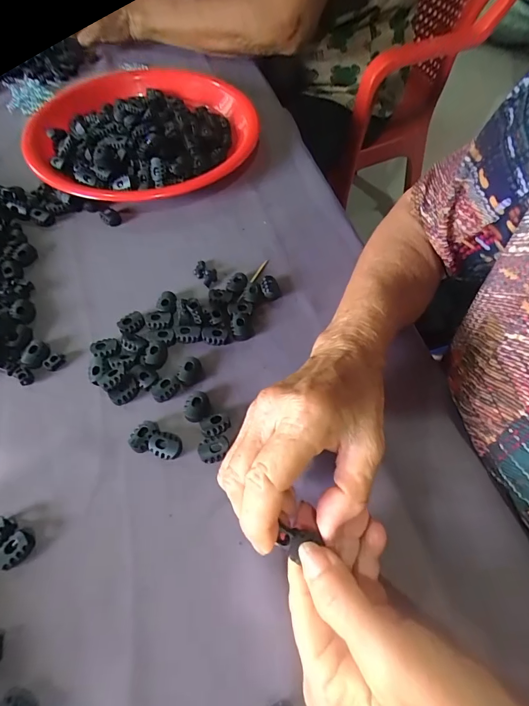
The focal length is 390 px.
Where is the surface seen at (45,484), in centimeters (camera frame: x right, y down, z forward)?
(-14.8, 8.8, 26.1)

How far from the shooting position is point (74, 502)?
256 mm

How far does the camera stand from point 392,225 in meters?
0.32

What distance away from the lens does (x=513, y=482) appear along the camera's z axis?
0.785ft

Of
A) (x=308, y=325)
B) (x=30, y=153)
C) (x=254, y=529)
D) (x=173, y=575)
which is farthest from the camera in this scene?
(x=30, y=153)

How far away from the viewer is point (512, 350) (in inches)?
9.22

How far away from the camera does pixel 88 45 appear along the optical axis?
56.4 cm

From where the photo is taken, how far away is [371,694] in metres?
0.16

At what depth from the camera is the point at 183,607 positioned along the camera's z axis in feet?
0.75

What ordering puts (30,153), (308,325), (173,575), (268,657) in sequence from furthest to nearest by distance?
(30,153)
(308,325)
(173,575)
(268,657)

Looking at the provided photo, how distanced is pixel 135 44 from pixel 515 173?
1.935 feet

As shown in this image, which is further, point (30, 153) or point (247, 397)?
point (30, 153)

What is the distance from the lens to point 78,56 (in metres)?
0.56

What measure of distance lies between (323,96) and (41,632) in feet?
2.50

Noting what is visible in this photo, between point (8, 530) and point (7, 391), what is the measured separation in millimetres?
104

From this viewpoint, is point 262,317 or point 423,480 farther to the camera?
point 262,317

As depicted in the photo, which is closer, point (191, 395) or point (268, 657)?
point (268, 657)

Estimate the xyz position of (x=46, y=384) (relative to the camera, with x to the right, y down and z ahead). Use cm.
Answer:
(-16.9, 2.4, 30.0)

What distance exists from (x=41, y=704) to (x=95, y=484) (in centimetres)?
11.2

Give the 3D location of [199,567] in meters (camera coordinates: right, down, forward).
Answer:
(-0.040, 0.133, 0.239)

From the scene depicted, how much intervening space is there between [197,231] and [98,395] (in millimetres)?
196

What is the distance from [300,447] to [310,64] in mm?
689

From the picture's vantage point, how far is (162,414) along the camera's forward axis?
0.29 m
